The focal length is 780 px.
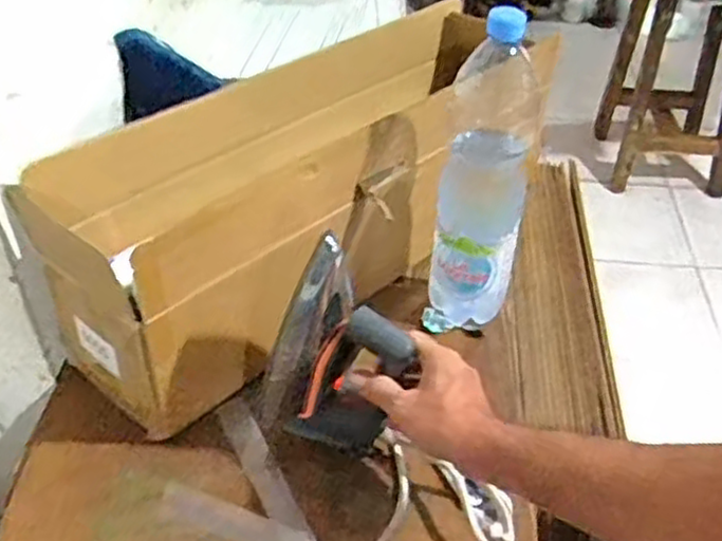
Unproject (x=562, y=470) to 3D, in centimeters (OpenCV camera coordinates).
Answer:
(13.2, 13.1, 49.9)

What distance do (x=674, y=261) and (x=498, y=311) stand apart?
1.514 m

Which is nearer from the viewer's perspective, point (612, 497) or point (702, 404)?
point (612, 497)

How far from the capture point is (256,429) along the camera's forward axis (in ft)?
2.441

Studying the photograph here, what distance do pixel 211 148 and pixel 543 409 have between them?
0.428 m

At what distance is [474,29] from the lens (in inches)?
39.77

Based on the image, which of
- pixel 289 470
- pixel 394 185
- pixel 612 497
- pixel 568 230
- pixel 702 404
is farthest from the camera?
pixel 702 404

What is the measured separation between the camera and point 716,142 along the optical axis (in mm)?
2274

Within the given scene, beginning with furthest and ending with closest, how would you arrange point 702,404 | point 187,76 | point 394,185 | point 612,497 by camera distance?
point 702,404
point 187,76
point 394,185
point 612,497

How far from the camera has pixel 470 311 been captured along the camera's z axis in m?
0.834

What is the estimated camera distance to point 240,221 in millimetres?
677

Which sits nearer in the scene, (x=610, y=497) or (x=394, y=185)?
(x=610, y=497)

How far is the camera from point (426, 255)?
90.7 cm

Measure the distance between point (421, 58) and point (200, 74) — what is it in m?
0.280

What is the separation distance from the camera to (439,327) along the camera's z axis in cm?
84.9

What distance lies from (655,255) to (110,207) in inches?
71.01

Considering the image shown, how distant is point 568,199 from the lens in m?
1.036

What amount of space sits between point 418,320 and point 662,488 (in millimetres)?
435

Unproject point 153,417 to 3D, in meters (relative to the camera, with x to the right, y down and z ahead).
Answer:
(-0.185, 0.133, 0.726)

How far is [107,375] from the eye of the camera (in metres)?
0.745

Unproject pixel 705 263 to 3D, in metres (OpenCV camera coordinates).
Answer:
(1.002, -0.020, 2.184)

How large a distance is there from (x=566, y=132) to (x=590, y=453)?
2.304m

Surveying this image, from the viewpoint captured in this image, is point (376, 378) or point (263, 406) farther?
point (263, 406)
